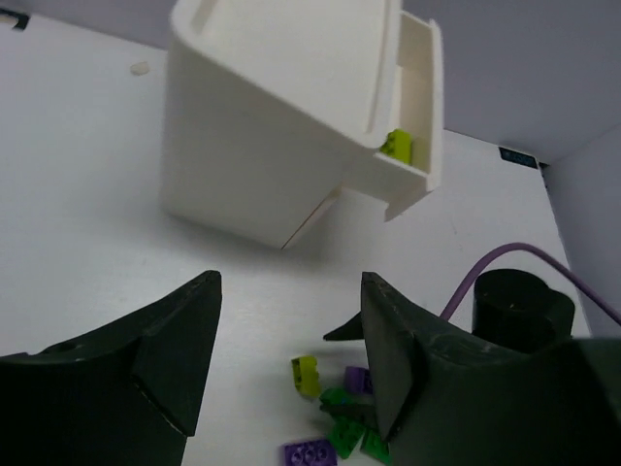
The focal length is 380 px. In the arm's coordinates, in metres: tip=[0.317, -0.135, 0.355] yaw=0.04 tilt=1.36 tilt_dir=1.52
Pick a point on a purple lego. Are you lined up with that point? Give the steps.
Purple lego: pixel (301, 450)
Going straight down, the gripper lands at: (184, 373)
Gap right in the image ≈ 0.136 m
Gap up in the image ≈ -0.079 m
Image right, in the arm's axes = (cos(yaw), sin(yaw)) = (cos(0.04), sin(0.04)) = (0.999, 0.040)
Image up, in the arm's axes = (-sin(yaw), cos(yaw)) = (-0.040, 0.999)
Move = gap right × image right + gap up × image up = 0.136 × (0.999, 0.040) + (-0.079) × (-0.040, 0.999) = (0.139, -0.073) m
Goal = tip + move = (0.317, -0.135) + (0.139, -0.073) = (0.456, -0.208) m
Length of the move = √(0.139² + (-0.073)²) = 0.157 m
Lined up (within 0.02 m)? 0.157 ≥ 0.02, so no
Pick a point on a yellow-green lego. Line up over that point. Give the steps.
Yellow-green lego: pixel (305, 364)
Going straight down, the gripper lands at: (184, 373)
Gap right in the image ≈ 0.135 m
Gap up in the image ≈ 0.013 m
Image right, in the arm's axes = (cos(yaw), sin(yaw)) = (cos(0.04), sin(0.04)) = (0.999, 0.040)
Image up, in the arm's axes = (-sin(yaw), cos(yaw)) = (-0.040, 0.999)
Move = gap right × image right + gap up × image up = 0.135 × (0.999, 0.040) + 0.013 × (-0.040, 0.999) = (0.134, 0.018) m
Goal = tip + move = (0.317, -0.135) + (0.134, 0.018) = (0.451, -0.117) m
Length of the move = √(0.134² + 0.018²) = 0.135 m
Lined up before moving (within 0.02 m)? 0.135 ≥ 0.02, so no
